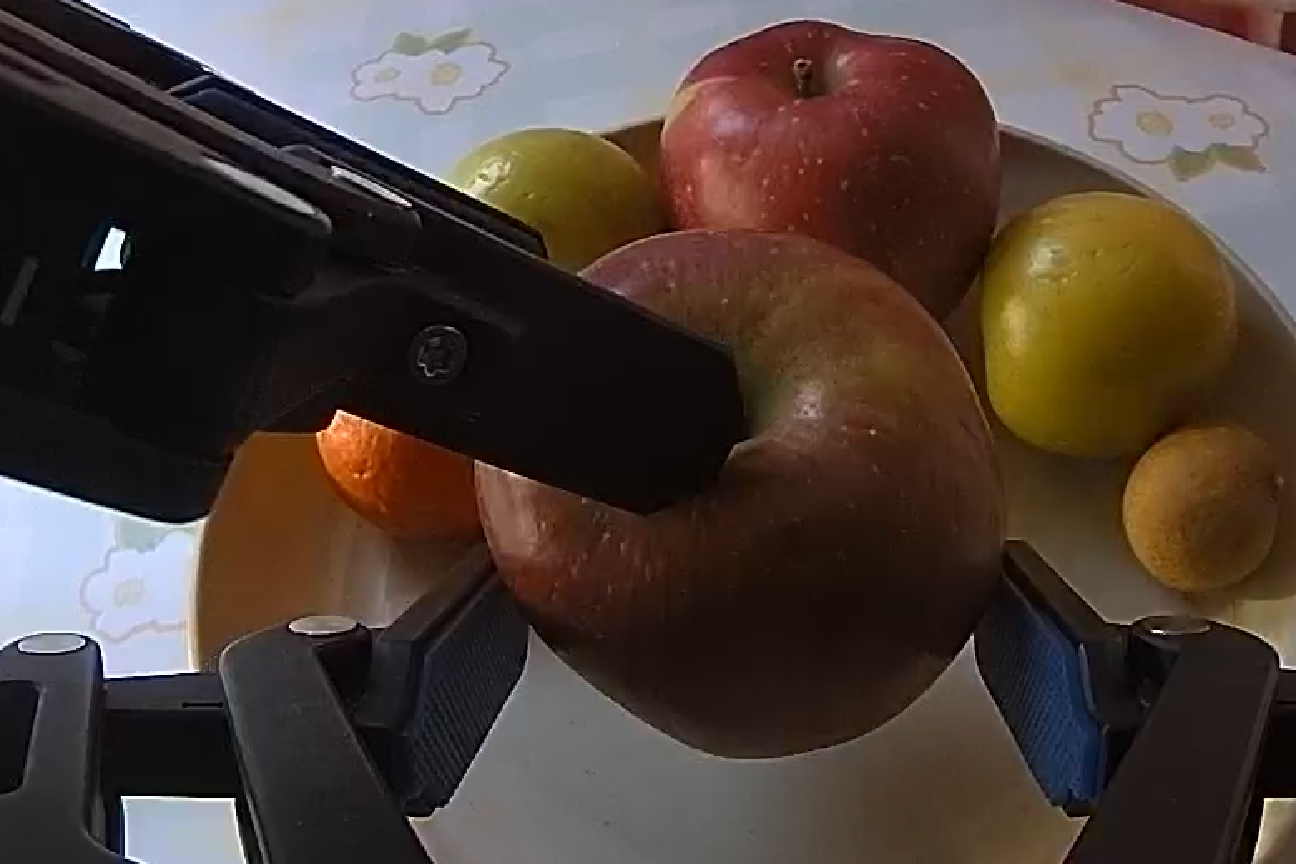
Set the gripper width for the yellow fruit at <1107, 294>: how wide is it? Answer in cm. about 4.3 centimeters
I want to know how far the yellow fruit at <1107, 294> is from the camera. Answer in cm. about 19.7 centimeters
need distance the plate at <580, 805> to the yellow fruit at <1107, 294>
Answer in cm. about 11.8 centimeters
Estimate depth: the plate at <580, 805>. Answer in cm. about 18.3 centimeters
